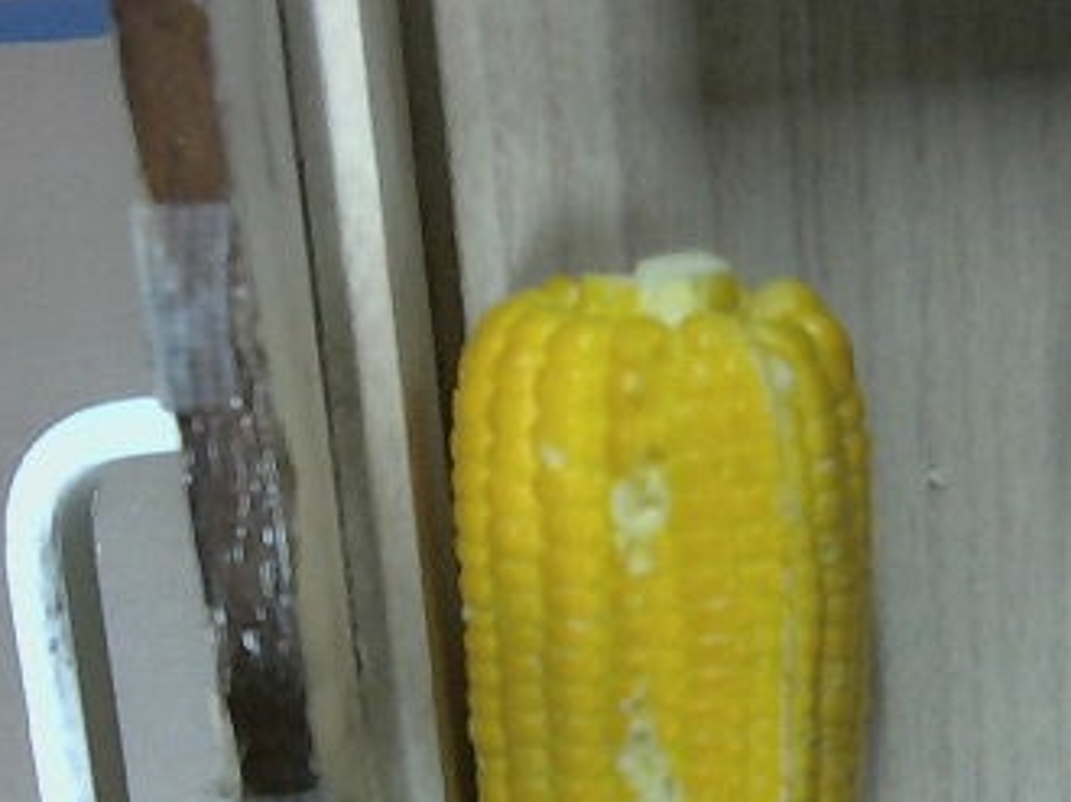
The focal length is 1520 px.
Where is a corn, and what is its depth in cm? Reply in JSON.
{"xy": [663, 443], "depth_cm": 18.9}
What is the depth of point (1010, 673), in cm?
26.6
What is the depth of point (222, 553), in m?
0.166
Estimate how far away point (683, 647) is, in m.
0.194
